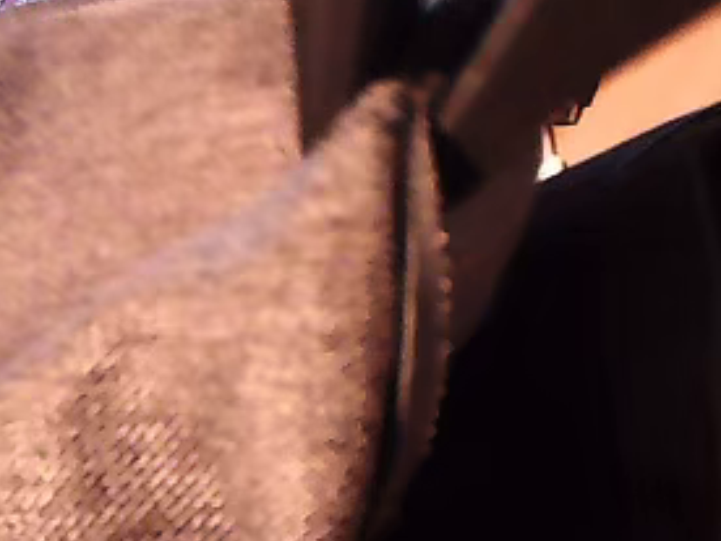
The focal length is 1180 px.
How far is the spot at (385, 58) from where the picture was taken? In cm, please. Reply in plain English.
Answer: Around 12.3 cm.
Say the depth of the spot at (163, 411). In cm, please. Reply in plain English.
Answer: Approximately 12.6 cm.
What is the direct line distance between the spot at (163, 411) and the spot at (178, 406)? In cm, please. Reply in plain English.
Answer: About 0.2 cm.
Is the distance from the camera to the spot at (257, 32) greater than the distance to the spot at (178, 406)? Answer yes or no.
Answer: Yes
